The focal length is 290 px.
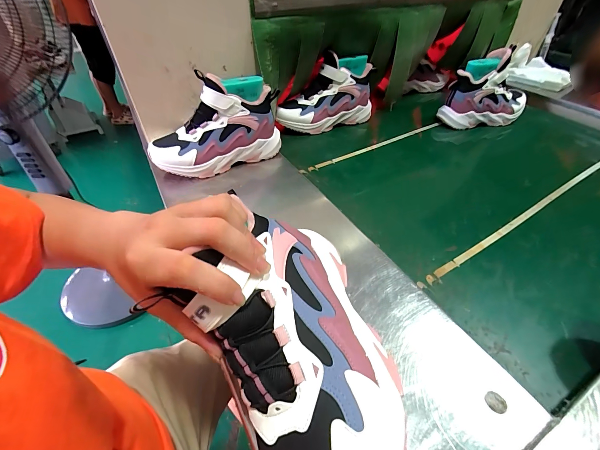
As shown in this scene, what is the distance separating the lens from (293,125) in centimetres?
68.2

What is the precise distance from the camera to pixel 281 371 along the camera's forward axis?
0.191 meters

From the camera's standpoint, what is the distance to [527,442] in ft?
0.787

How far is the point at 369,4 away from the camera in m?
0.582

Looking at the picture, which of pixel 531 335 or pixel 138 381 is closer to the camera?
pixel 531 335

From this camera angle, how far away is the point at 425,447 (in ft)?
0.773

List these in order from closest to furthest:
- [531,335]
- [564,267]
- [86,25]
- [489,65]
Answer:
[531,335] → [564,267] → [489,65] → [86,25]

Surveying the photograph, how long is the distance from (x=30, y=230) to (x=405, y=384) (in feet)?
1.212

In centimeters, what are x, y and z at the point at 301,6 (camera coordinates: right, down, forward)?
(0.2, -39.8, 52.6)

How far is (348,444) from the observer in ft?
0.552

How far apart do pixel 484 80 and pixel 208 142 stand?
639 millimetres

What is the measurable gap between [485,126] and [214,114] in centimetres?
67.1

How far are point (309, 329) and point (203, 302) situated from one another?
0.077 m

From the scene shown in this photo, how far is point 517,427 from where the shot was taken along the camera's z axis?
0.248 metres

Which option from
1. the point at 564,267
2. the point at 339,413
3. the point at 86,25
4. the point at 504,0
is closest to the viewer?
the point at 339,413

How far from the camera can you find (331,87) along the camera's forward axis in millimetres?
668

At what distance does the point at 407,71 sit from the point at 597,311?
0.627 m

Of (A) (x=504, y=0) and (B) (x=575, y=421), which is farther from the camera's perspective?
(A) (x=504, y=0)

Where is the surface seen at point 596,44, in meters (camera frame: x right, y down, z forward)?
(0.924, -0.565, 0.902)

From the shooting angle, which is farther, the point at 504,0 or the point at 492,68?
the point at 504,0

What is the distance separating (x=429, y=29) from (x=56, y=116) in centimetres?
246.3

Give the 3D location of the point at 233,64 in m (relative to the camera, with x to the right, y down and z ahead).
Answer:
(-0.129, -0.314, 0.564)

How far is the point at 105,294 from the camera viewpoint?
1.189m
